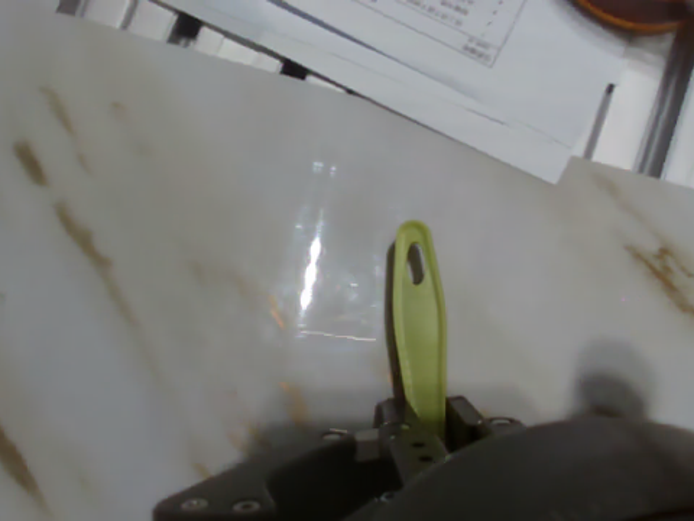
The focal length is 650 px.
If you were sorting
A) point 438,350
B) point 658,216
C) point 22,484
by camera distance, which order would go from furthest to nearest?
point 658,216
point 22,484
point 438,350

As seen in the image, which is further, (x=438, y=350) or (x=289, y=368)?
(x=289, y=368)

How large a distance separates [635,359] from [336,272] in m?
0.110

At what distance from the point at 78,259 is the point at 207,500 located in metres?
0.150

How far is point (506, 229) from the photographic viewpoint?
0.792ft

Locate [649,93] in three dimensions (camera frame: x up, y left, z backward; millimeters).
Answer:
(63, -113, -252)

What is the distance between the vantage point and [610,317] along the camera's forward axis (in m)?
0.238

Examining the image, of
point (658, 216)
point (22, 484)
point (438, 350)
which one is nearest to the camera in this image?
point (438, 350)

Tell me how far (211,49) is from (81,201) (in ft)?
0.247

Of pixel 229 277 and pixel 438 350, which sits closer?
pixel 438 350

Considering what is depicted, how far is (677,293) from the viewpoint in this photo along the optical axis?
24.1 centimetres

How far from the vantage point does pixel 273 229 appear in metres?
0.237

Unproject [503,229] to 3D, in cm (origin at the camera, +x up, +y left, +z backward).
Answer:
(1.1, -5.7, -24.1)

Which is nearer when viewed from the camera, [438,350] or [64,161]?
[438,350]

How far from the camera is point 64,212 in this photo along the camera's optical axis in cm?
23.4

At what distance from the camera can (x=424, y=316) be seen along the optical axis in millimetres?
203

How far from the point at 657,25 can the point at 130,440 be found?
242 mm

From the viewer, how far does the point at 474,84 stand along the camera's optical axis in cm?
24.7

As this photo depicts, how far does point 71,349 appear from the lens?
227 millimetres

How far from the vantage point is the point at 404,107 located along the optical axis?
0.805 ft

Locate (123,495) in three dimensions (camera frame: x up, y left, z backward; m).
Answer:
(-0.080, 0.076, -0.221)

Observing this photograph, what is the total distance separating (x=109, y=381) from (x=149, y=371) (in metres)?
0.014

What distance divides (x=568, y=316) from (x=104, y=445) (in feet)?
0.555
